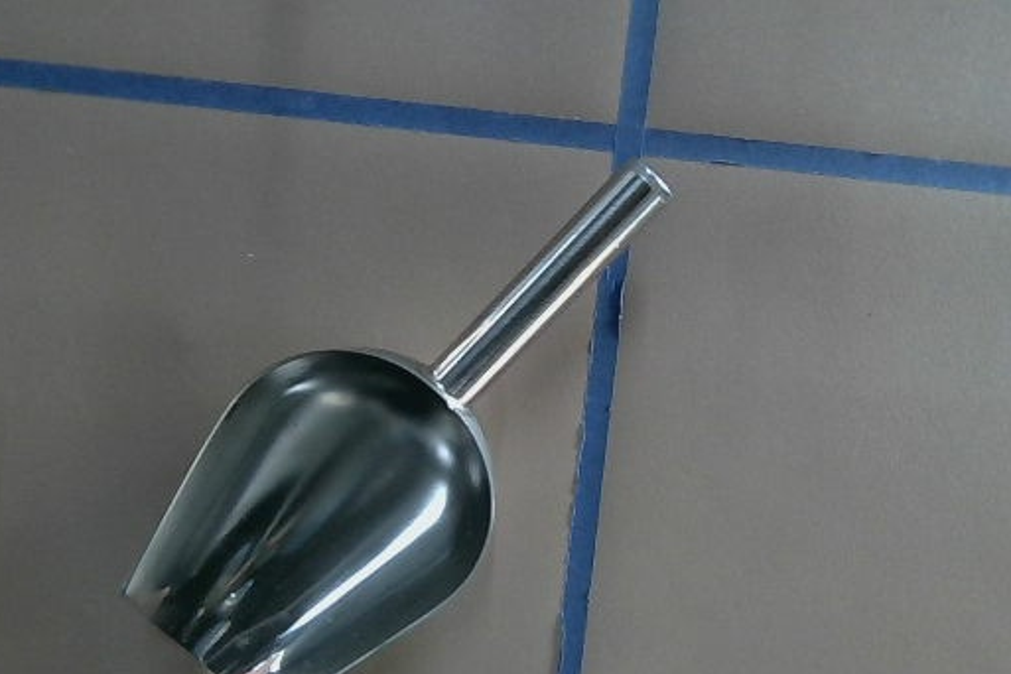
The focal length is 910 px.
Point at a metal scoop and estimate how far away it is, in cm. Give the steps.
Position in the image: (328, 515)
Endpoints: (198, 657), (642, 166)
Apparent span = √((642 - 198)² + (657 - 166)²) = 662 px
True span ≈ 23.4 cm
Distance = focal length · true span / apparent span = 910 · 23.4 / 662 = 32.2 cm
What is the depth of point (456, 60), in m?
0.332
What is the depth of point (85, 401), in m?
0.340
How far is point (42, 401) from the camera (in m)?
0.339
